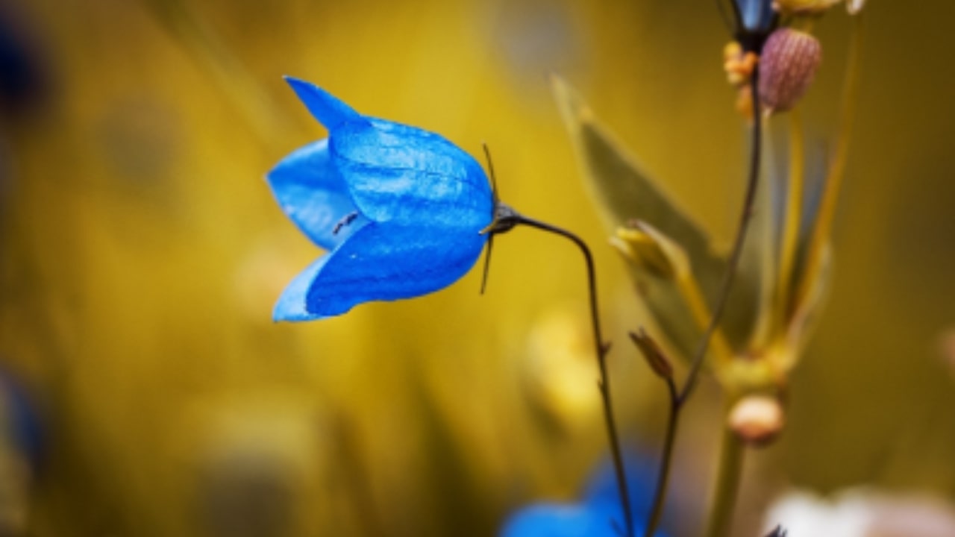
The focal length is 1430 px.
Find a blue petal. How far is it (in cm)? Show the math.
Position in the image: (392, 265)
Endpoints: (309, 289), (484, 238)
Apparent size = sqrt((484 - 309)**2 + (289 - 238)**2) = 182 px
Actual size ~ 1.6 cm
Depth = focal length * actual size / apparent size = 1430 * 1.6 / 182 = 12.6 cm
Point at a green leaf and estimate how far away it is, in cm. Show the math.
Position in the image: (665, 216)
Endpoints: (552, 78), (739, 346)
Apparent size = sqrt((739 - 552)**2 + (346 - 78)**2) = 327 px
Actual size ~ 3.4 cm
Depth = focal length * actual size / apparent size = 1430 * 3.4 / 327 = 14.9 cm
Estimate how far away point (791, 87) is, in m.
0.129
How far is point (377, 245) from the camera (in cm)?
12.5
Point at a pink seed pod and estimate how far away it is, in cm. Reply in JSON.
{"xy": [787, 68], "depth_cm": 12.8}
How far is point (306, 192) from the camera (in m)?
0.139
